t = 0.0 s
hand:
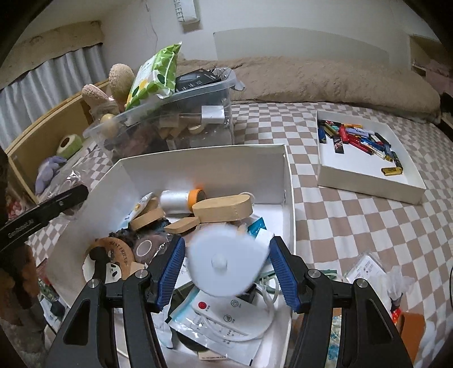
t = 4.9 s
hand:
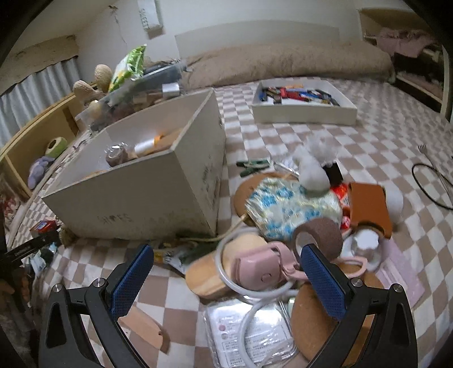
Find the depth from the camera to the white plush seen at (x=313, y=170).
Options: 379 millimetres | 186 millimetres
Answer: 186 millimetres
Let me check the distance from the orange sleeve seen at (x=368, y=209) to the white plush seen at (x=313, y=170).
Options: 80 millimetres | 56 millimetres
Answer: 80 millimetres
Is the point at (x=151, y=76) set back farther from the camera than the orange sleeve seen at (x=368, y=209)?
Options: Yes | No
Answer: Yes
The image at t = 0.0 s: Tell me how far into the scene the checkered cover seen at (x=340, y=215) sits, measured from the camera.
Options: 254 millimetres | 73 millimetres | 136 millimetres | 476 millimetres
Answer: 254 millimetres
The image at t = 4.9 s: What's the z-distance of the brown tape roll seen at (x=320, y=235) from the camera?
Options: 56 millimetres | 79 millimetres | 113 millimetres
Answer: 113 millimetres
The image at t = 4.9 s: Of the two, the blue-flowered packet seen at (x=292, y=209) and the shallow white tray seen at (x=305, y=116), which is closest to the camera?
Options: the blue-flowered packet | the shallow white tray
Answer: the blue-flowered packet
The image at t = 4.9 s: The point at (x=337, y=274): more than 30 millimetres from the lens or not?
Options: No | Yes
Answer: Yes
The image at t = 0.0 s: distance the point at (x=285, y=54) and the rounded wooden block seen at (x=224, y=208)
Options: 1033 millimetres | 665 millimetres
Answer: 1033 millimetres
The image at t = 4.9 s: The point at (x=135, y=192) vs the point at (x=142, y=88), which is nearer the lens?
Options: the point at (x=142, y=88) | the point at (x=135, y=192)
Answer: the point at (x=135, y=192)
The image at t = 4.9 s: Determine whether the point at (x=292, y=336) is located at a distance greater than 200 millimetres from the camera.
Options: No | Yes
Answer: No
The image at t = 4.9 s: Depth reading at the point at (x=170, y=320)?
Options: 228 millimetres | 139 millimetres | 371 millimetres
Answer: 139 millimetres
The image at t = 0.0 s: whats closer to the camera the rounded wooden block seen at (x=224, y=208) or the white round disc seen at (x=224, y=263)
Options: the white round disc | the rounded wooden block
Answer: the white round disc
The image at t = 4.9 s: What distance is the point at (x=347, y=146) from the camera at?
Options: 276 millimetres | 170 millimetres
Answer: 276 millimetres
